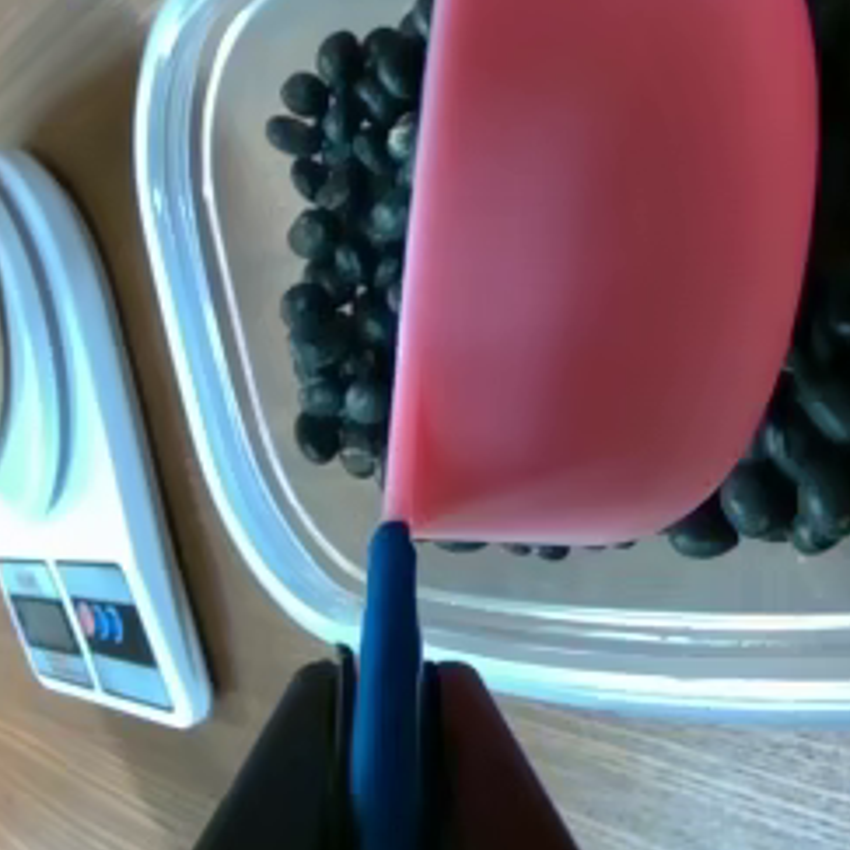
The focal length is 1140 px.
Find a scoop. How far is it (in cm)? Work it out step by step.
Location: (617, 117)
Opposite edges: (414, 181), (811, 221)
Span in the image = √((811 − 414)² + (221 − 181)²) = 399 px
Physical span ≈ 3.8 cm
Depth = focal length × physical span / span in the image = 1140 × 3.8 / 399 = 10.9 cm
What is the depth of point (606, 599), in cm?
15.6
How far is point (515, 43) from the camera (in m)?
0.102
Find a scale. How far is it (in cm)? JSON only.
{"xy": [64, 498], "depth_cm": 40.5}
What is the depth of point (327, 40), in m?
0.195
